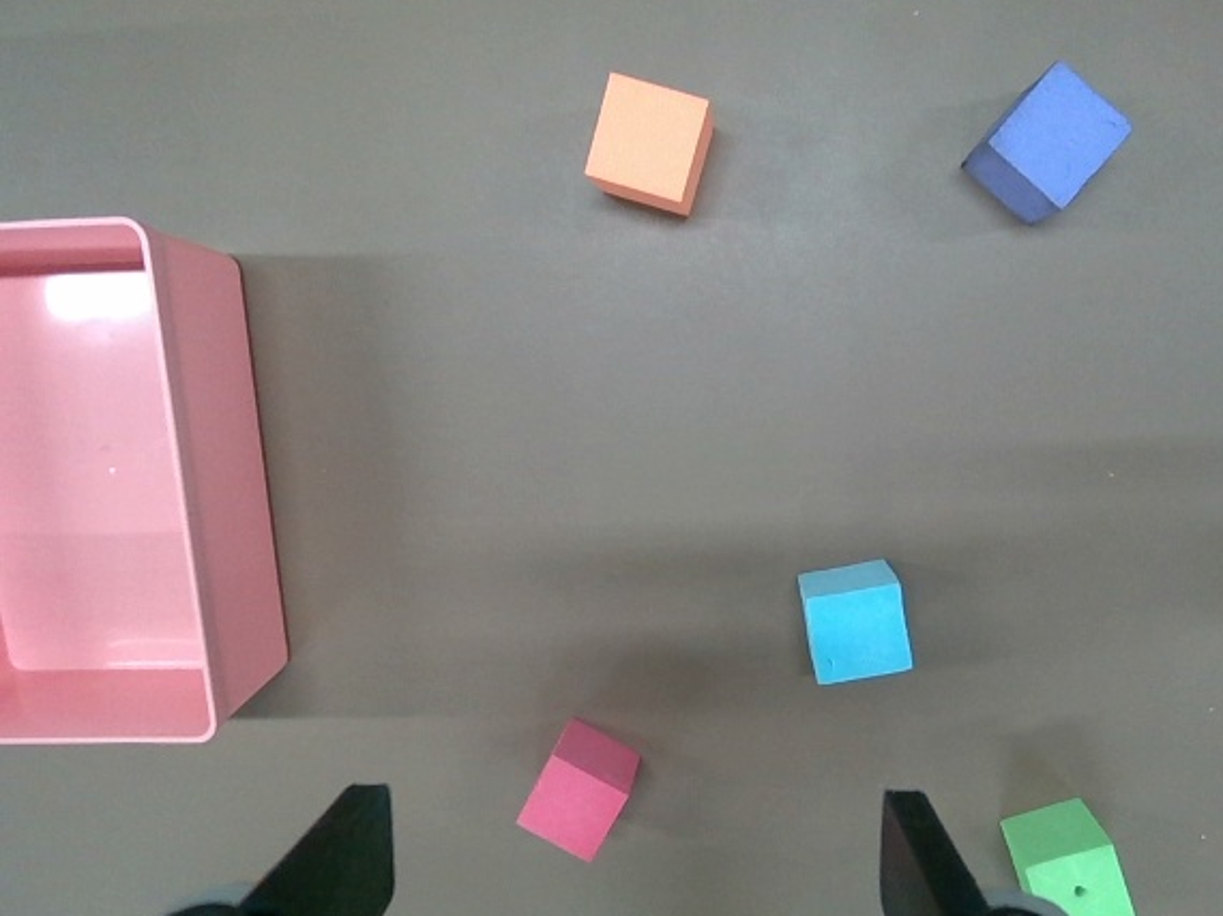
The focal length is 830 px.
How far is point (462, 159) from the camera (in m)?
0.551
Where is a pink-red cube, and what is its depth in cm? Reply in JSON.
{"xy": [573, 805], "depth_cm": 56.2}
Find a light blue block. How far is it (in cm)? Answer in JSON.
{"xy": [855, 612], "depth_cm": 52.9}
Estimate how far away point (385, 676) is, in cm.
61.7
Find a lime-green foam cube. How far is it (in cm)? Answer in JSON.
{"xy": [1065, 861], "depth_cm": 55.2}
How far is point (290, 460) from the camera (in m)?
0.593
